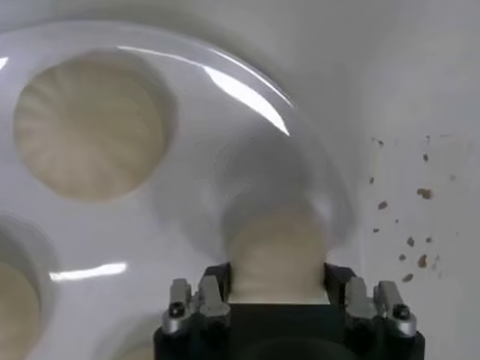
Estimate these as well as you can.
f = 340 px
How wide do my fingers need to spread to hold the dough at pixel <88, 123> (centimeters)?
Answer: about 8.2 centimetres
